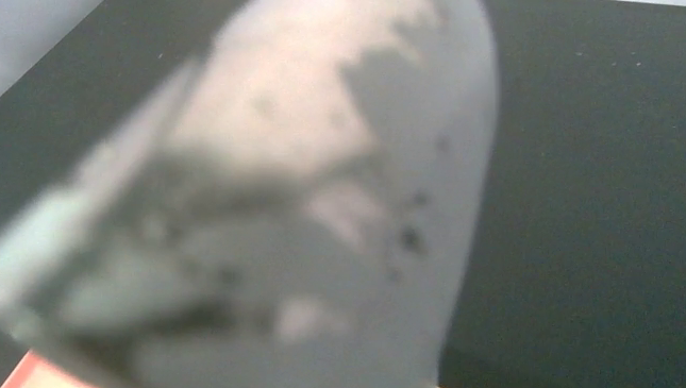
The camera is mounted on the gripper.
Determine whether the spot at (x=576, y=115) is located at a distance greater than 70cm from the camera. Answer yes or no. No.
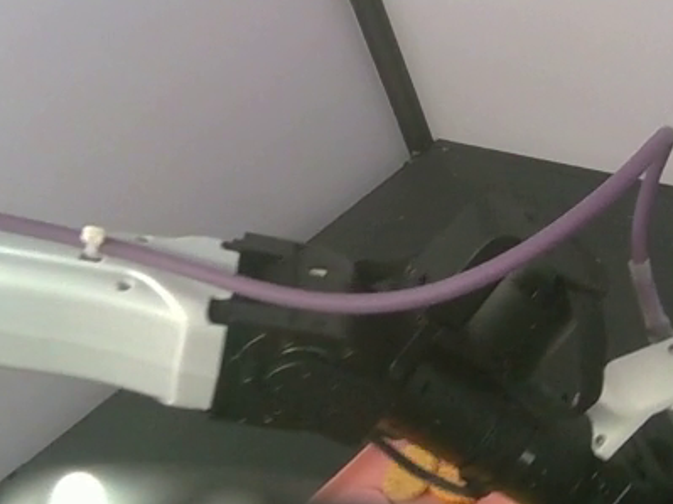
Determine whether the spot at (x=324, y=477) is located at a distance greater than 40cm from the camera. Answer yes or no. Yes.
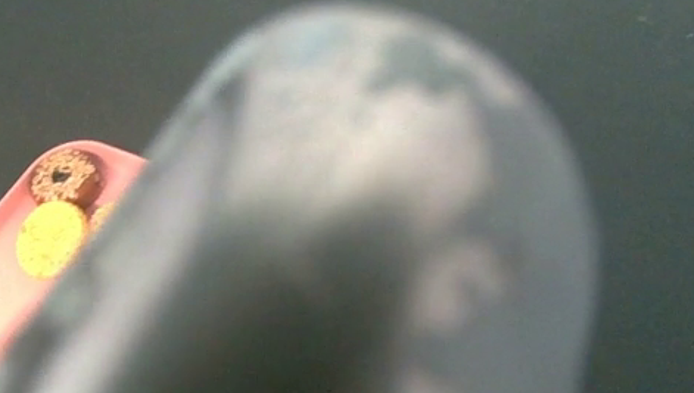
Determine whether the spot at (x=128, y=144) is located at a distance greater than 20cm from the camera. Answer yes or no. Yes.
